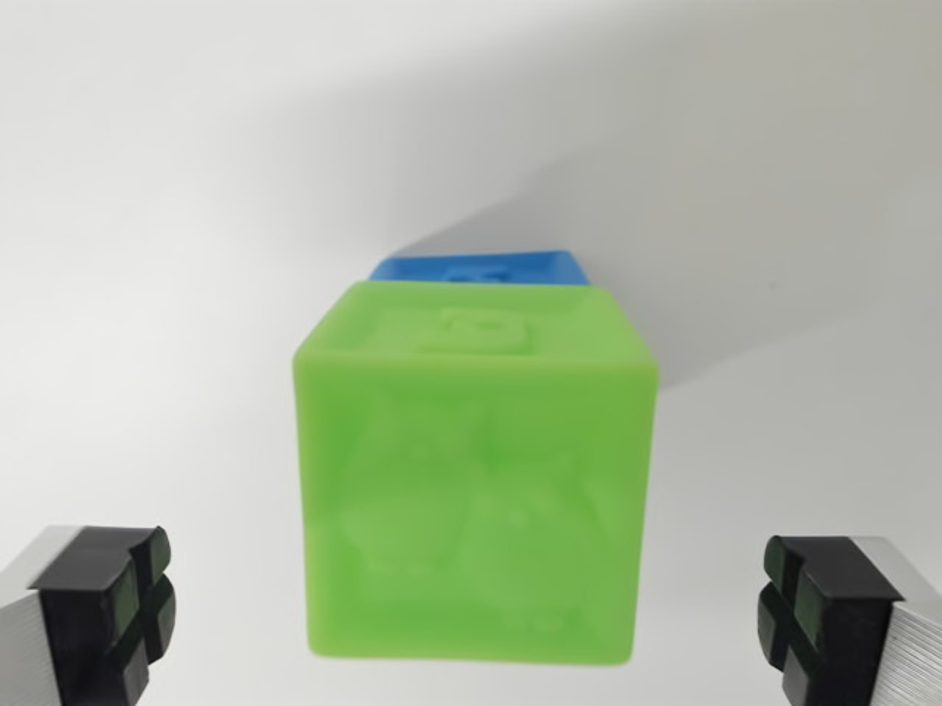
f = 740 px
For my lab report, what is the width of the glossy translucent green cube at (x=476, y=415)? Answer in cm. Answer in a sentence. A grasp on the glossy translucent green cube at (x=476, y=415) requires a jaw opening of about 5.4 cm.
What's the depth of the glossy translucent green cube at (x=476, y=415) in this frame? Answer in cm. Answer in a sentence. The z-distance from the camera to the glossy translucent green cube at (x=476, y=415) is 11.4 cm.
